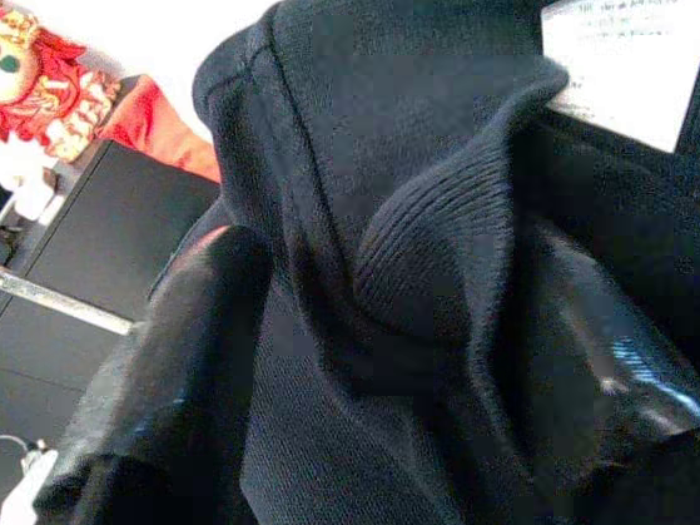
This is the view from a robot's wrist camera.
Give me the depth of the white care label at (629, 50). In inches, please.
The white care label at (629, 50) sits about 3.6 in away.
Camera distance of pixel (473, 20) (inches)?
3.9 in from the camera.
I want to know how far pixel (510, 283) is from the camera. In inches, please.
It's roughly 3.0 in from the lens.
The white care label at (629, 50) to pixel (377, 268), how far (inches)?
Estimated: 2.4 in.
distance from camera to pixel (298, 247) (inches)?
I'd say 4.1 in.
Camera distance of pixel (258, 285) (inches)?
Somewhere near 3.5 in.
Estimate the distance from the camera to pixel (391, 119). In inches, please.
Depth: 3.9 in.
What's the distance from my viewpoint to pixel (268, 465) (inches)?
Pixel (268, 465) sits about 4.7 in away.
